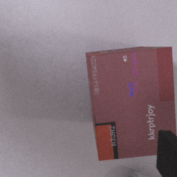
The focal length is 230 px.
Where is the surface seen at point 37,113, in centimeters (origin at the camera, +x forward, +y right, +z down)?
(26.8, -6.0, 2.9)

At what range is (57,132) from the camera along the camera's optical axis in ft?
0.895

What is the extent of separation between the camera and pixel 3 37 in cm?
25.0

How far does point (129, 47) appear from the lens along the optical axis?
0.843 ft

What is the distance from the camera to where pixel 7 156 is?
276 millimetres

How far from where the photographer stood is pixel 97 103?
174 mm

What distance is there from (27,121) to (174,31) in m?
0.197

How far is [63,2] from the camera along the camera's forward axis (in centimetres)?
24.5

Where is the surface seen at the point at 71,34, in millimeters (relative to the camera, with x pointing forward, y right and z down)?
(252, -20, -61)

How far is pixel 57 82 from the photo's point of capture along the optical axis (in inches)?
10.30

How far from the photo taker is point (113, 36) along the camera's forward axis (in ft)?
0.834

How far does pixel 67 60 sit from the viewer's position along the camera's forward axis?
0.844 ft

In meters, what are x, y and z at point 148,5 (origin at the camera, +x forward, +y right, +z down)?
(0.249, 0.066, -0.091)
